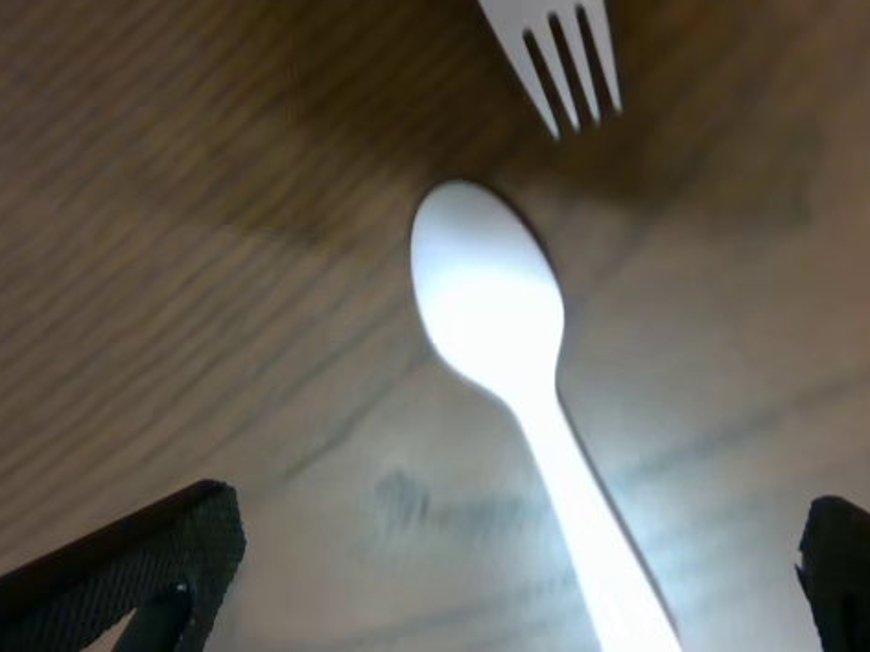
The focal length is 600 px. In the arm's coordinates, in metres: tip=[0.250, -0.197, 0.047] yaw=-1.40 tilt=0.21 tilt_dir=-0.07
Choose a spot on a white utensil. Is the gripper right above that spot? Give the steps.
White utensil: pixel (487, 286)
Where the gripper would land: (505, 401)
Error right in the image ≈ -0.005 m
Error up in the image ≈ 0.030 m
Image right, in the arm's axes = (cos(yaw), sin(yaw)) = (cos(-1.40), sin(-1.40)) = (0.170, -0.985)
Image up, in the arm's axes = (-sin(yaw), cos(yaw)) = (0.985, 0.170)
Move = error right × image right + error up × image up = -0.005 × (0.170, -0.985) + 0.030 × (0.985, 0.170) = (0.029, 0.010) m
Goal = tip + move = (0.250, -0.197) + (0.029, 0.010) = (0.279, -0.187) m
Length of the move = √(0.029² + 0.010²) = 0.031 m
Lined up (within 0.02 m)? 0.031 ≥ 0.02, so no
